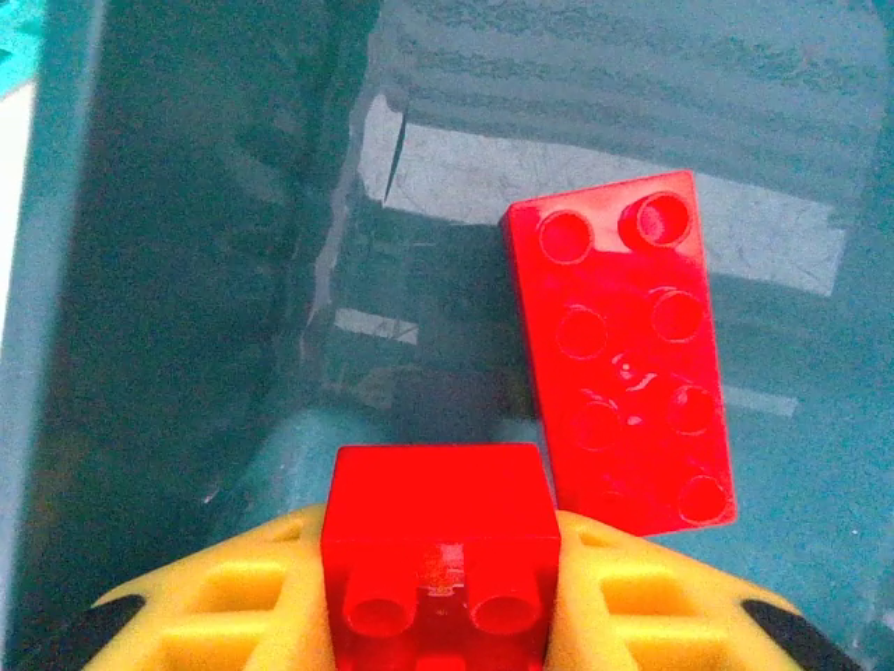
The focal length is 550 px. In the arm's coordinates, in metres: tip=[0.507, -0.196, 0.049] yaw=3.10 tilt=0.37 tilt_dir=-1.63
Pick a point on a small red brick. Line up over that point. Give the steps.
Small red brick: at (433, 538)
Where the gripper would land: (442, 540)
Error right in the image ~ -0.001 m
Error up in the image ~ 0.011 m
Image right, in the arm's axes = (cos(yaw), sin(yaw)) = (cos(3.10), sin(3.10)) = (-0.999, 0.042)
Image up, in the arm's axes = (-sin(yaw), cos(yaw)) = (-0.042, -0.999)
Move = error right * image right + error up * image up = -0.001 * (-0.999, 0.042) + 0.011 * (-0.042, -0.999) = (0.001, -0.011) m
Target = tip + move = (0.507, -0.196) + (0.001, -0.011) = (0.508, -0.207) m
Distance to move = sqrt(0.001**2 + (-0.011)**2) = 0.011 m
Lined up before the move (within 0.02 m)? 0.011 < 0.02, so yes
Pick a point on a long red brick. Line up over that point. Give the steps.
Long red brick: at (622, 371)
Where the gripper would land: (442, 540)
Error right in the image ~ 0.032 m
Error up in the image ~ 0.028 m
Image right, in the arm's axes = (cos(yaw), sin(yaw)) = (cos(3.10), sin(3.10)) = (-0.999, 0.042)
Image up, in the arm's axes = (-sin(yaw), cos(yaw)) = (-0.042, -0.999)
Move = error right * image right + error up * image up = 0.032 * (-0.999, 0.042) + 0.028 * (-0.042, -0.999) = (-0.033, -0.027) m
Target = tip + move = (0.507, -0.196) + (-0.033, -0.027) = (0.474, -0.223) m
Distance to move = sqrt((-0.033)**2 + (-0.027)**2) = 0.043 m
Lined up before the move (within 0.02 m)? 0.043 >= 0.02, so no
